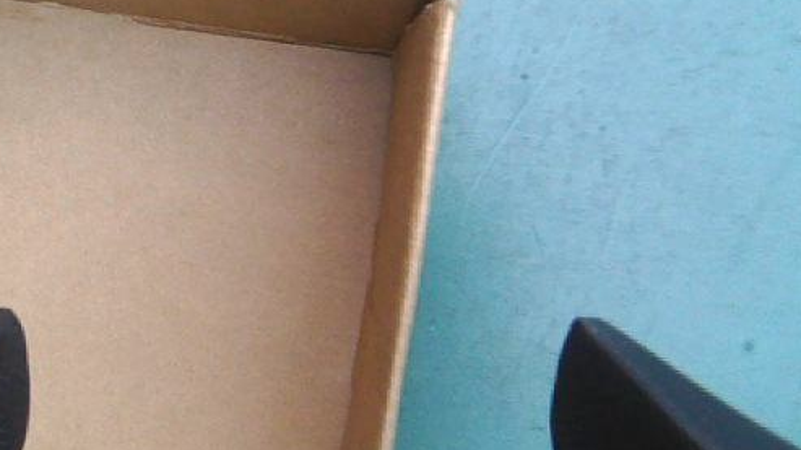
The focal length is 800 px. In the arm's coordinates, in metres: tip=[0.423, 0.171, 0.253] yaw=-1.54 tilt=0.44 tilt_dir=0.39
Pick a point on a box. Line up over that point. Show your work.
Box: at (143, 138)
Where the gripper would land: (361, 274)
Gap right in the picture ≈ -0.079 m
Gap up in the picture ≈ 0.046 m
Picture right, in the arm's axes = (cos(yaw), sin(yaw)) = (cos(-1.54), sin(-1.54)) = (0.031, -1.000)
Picture up, in the arm's axes = (-sin(yaw), cos(yaw)) = (1.000, 0.031)
Move = gap right × picture right + gap up × picture up = -0.079 × (0.031, -1.000) + 0.046 × (1.000, 0.031) = (0.044, 0.080) m
New position = tip + move = (0.423, 0.171) + (0.044, 0.080) = (0.467, 0.251) m
Distance to move = √(0.044² + 0.080²) = 0.091 m
Lined up before the move (within 0.02 m)? 0.091 ≥ 0.02, so no
